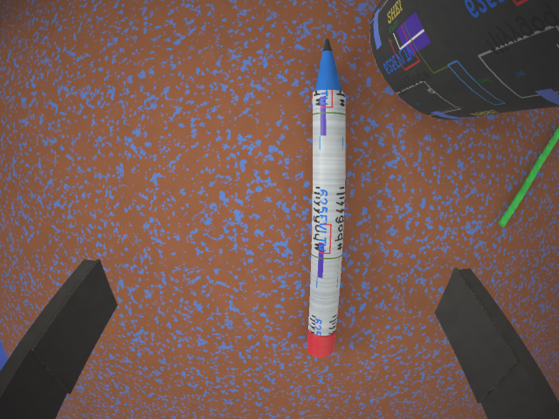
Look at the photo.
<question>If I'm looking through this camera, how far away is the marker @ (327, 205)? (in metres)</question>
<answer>0.106 m</answer>
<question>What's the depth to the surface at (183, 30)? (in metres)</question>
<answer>0.104 m</answer>
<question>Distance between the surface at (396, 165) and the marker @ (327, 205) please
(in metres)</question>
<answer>0.038 m</answer>
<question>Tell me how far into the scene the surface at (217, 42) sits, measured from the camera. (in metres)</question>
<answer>0.106 m</answer>
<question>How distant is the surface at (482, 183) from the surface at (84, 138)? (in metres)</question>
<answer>0.196 m</answer>
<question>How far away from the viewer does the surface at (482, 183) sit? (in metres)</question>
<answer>0.117 m</answer>
